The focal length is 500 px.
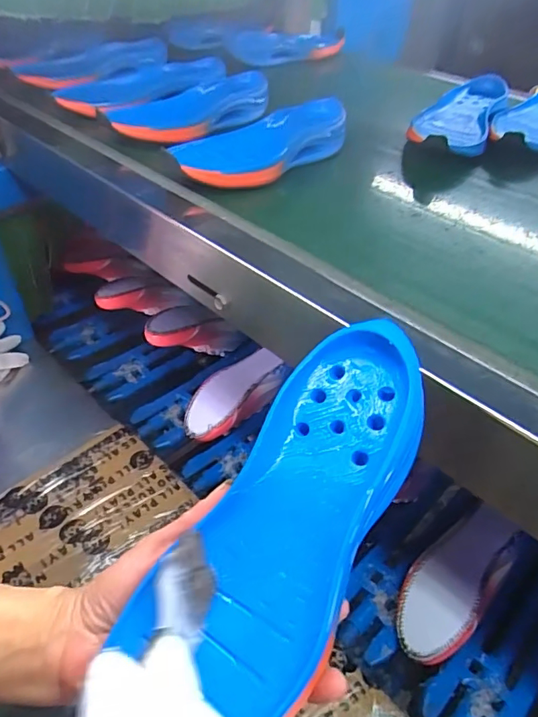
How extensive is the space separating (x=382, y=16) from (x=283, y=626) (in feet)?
4.325

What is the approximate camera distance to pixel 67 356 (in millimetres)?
926

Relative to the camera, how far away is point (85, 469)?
2.322 ft

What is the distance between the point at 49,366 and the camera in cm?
89.3

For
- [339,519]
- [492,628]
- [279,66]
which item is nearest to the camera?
[339,519]

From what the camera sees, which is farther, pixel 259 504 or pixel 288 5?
pixel 288 5

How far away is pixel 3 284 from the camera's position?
820 mm

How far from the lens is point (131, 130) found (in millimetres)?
584

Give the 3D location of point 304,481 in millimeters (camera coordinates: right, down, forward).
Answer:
(20, 68, 279)

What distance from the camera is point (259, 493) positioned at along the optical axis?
28.0cm

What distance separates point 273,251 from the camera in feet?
1.459

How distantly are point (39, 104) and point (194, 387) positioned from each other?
47.7 cm

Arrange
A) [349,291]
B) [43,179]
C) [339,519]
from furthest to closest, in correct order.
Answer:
[43,179] → [349,291] → [339,519]

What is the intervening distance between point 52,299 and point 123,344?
0.188 meters

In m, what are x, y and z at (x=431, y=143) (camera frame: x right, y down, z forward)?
(0.191, -0.253, 0.590)

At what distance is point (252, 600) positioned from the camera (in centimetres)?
26.1

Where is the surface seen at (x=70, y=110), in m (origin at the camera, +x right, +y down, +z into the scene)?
(-0.263, -0.329, 0.667)

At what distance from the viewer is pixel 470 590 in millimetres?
582

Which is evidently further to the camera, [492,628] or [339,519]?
[492,628]

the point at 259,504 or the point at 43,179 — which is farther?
the point at 43,179

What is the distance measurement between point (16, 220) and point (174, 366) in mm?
351

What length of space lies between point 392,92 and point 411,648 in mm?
753

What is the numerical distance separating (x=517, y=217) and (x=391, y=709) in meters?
0.520
